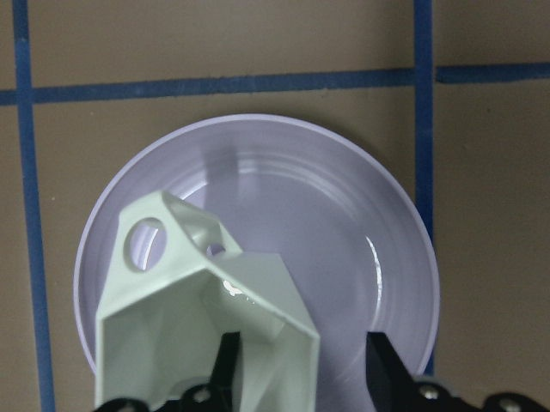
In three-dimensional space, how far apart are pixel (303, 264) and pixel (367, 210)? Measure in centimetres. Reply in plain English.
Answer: The segment joining pixel (303, 264) and pixel (367, 210) has a length of 4.8 cm.
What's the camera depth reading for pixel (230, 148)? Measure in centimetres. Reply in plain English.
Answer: The range from the camera to pixel (230, 148) is 21.6 cm.
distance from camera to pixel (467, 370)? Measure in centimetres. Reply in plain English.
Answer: Judging by eye, pixel (467, 370) is 23.4 cm from the camera.
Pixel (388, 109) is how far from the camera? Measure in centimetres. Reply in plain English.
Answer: From the viewpoint of this photo, pixel (388, 109) is 22.6 cm away.
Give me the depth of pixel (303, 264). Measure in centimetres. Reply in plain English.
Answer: The range from the camera to pixel (303, 264) is 22.9 cm.
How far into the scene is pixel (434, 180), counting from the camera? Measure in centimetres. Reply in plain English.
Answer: The range from the camera to pixel (434, 180) is 22.7 cm.
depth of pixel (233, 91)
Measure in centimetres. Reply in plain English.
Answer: The picture puts pixel (233, 91) at a depth of 23.1 cm.
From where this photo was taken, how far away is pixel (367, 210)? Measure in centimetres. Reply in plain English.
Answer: The depth of pixel (367, 210) is 21.6 cm.
